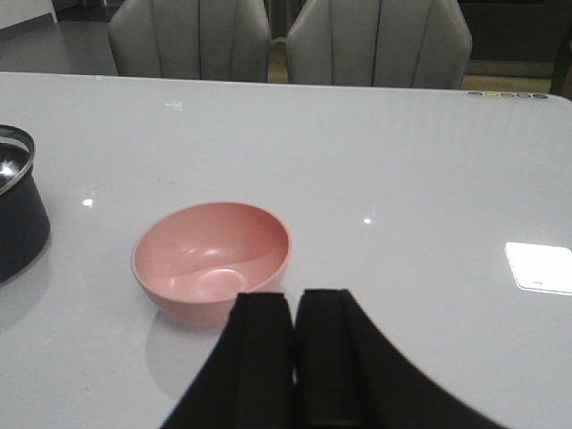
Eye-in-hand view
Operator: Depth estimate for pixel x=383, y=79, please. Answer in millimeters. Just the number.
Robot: 1246
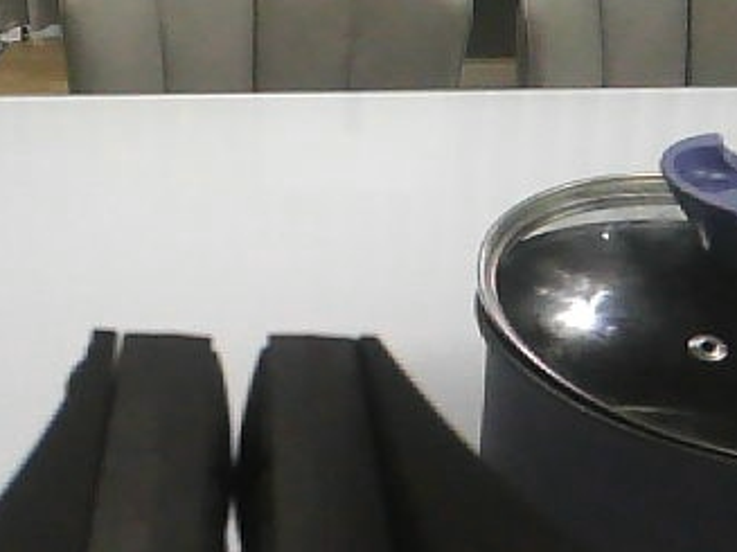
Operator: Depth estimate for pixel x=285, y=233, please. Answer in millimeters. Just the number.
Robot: 655
